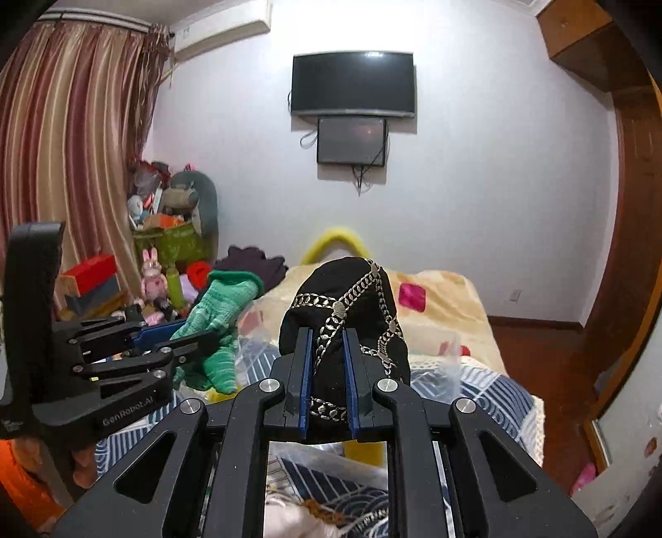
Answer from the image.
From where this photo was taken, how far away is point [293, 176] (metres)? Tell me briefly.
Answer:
About 1.52 m.
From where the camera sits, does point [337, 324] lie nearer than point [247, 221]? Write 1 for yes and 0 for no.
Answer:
1
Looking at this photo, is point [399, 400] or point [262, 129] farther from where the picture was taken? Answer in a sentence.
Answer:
The more distant is point [262, 129].
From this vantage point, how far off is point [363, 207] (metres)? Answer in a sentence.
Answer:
The depth is 1.50 m.
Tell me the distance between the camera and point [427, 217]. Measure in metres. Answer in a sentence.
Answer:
Its depth is about 1.42 m.
